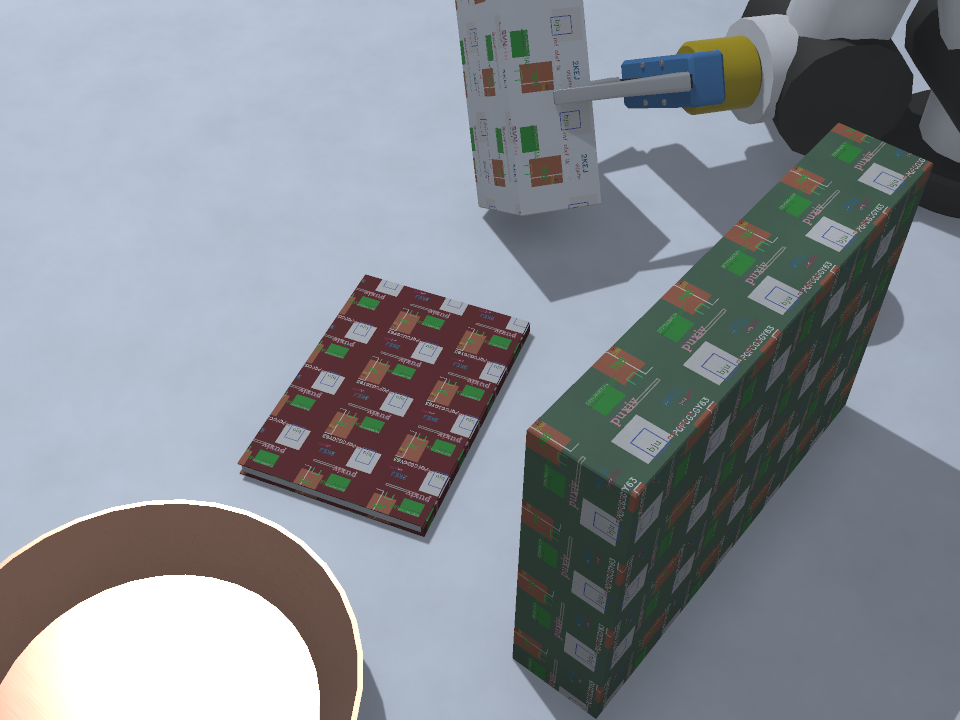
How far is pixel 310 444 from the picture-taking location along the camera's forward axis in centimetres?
79.0

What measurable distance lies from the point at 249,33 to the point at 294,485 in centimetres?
55.0

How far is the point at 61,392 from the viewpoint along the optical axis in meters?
0.834

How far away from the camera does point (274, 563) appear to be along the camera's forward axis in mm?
710

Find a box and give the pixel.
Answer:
(702, 414)

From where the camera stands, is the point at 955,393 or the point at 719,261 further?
the point at 955,393

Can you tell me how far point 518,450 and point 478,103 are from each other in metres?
0.282

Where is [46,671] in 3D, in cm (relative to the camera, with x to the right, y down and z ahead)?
(-25.0, 17.9, 68.5)

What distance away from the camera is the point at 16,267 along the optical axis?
919 millimetres

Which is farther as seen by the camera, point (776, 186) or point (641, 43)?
point (641, 43)

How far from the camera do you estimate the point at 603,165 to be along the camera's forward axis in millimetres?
1012

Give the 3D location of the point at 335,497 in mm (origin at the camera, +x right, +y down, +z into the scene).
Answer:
(-93, 88, 762)

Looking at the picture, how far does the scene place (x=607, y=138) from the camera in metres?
1.038

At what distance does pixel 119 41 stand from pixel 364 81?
245mm

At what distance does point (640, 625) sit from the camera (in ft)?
2.123

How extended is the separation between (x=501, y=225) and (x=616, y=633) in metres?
0.431

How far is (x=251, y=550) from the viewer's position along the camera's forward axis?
0.715m

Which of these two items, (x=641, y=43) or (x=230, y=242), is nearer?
(x=230, y=242)
